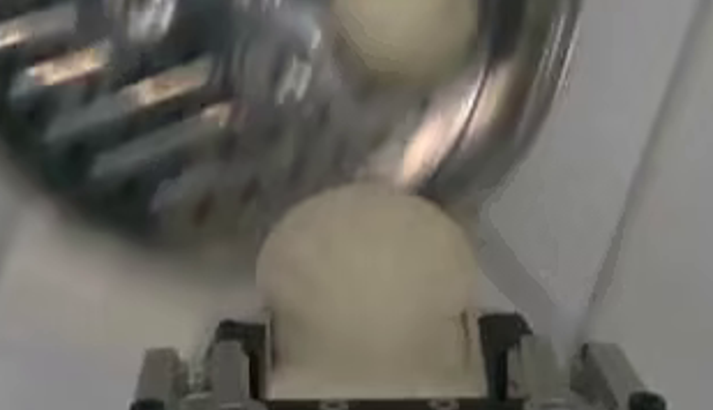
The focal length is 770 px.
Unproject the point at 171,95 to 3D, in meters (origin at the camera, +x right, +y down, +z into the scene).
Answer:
(-0.086, -0.051, 0.352)

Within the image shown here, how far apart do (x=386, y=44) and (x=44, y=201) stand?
16.8 cm

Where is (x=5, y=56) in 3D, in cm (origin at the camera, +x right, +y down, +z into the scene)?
(-15.4, -6.5, 32.6)

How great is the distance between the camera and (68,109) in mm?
335

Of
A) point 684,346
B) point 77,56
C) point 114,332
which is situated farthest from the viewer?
point 684,346

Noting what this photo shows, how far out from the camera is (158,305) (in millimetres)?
295

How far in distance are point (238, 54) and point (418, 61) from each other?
0.087 metres

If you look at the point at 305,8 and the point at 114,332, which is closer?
the point at 114,332

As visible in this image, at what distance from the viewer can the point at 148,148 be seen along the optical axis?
0.348 metres

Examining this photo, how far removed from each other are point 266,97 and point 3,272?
0.145 meters

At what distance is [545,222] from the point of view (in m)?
0.547

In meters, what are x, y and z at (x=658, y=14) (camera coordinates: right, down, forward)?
(0.228, -0.144, 0.572)

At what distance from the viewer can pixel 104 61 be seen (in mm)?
342

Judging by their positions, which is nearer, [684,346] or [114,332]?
[114,332]

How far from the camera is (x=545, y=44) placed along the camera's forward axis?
33.3cm

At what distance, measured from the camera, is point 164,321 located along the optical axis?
0.297 m

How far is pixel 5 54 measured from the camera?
326 mm

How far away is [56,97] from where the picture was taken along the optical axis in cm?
33.3

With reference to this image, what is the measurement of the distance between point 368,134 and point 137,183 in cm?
11.4

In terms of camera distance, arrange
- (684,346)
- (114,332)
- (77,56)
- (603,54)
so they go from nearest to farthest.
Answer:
1. (114,332)
2. (77,56)
3. (684,346)
4. (603,54)

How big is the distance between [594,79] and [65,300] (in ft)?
1.346

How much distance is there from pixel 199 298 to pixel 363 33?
0.146 metres

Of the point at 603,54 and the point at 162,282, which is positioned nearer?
the point at 162,282
